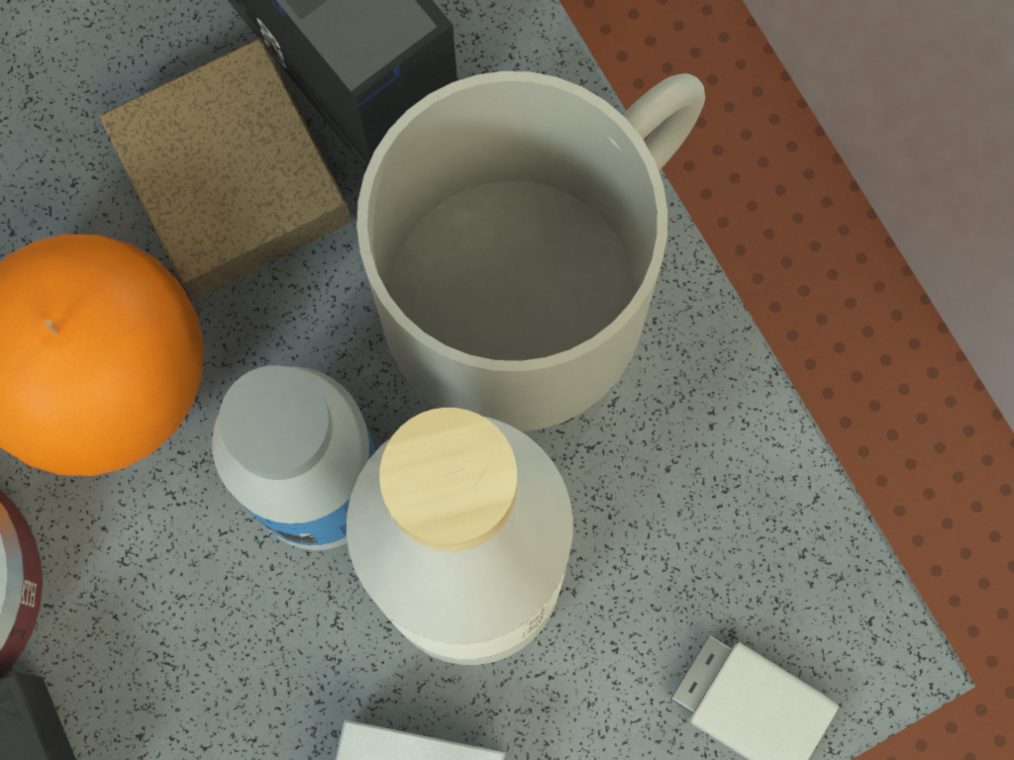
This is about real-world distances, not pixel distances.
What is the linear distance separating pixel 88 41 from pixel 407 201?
140 millimetres

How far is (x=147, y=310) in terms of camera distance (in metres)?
0.608

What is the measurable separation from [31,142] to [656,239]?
0.243 m

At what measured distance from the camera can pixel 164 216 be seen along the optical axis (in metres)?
0.653

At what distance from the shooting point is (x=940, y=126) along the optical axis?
119.2 centimetres

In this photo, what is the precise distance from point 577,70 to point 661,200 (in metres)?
0.132

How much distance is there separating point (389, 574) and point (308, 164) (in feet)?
0.668

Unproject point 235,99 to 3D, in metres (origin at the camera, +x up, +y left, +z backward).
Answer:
(0.094, 0.091, -0.661)

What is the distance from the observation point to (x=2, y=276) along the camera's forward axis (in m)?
0.611

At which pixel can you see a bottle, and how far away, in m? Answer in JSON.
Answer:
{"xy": [292, 452], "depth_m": 0.536}

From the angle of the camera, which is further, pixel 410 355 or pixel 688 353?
pixel 688 353

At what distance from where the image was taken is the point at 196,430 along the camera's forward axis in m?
0.664

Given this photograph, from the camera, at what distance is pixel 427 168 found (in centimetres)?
62.9

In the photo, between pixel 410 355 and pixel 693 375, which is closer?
pixel 410 355

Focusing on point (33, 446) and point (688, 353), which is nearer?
point (33, 446)

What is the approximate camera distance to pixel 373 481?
0.503 metres

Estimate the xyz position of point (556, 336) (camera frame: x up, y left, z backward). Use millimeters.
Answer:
(15, -17, -666)

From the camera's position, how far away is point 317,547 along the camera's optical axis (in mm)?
650
